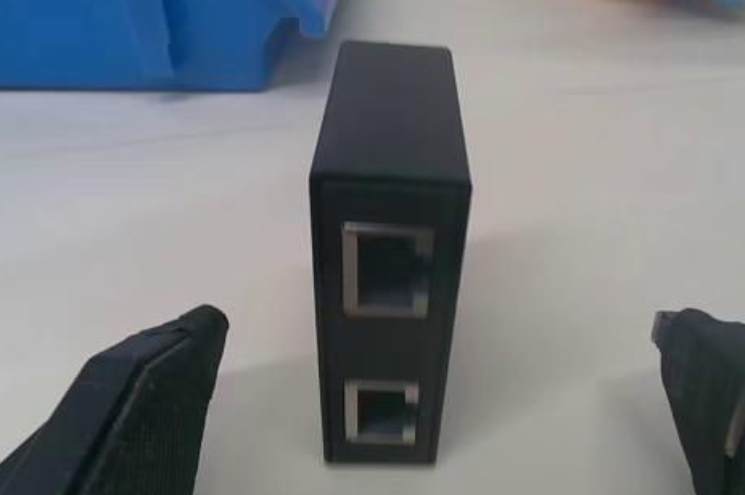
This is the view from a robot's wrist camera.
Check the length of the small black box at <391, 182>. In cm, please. roughly 7.2 cm
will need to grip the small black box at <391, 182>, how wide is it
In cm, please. roughly 1.9 cm
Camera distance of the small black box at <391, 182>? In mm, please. roughly 76 mm
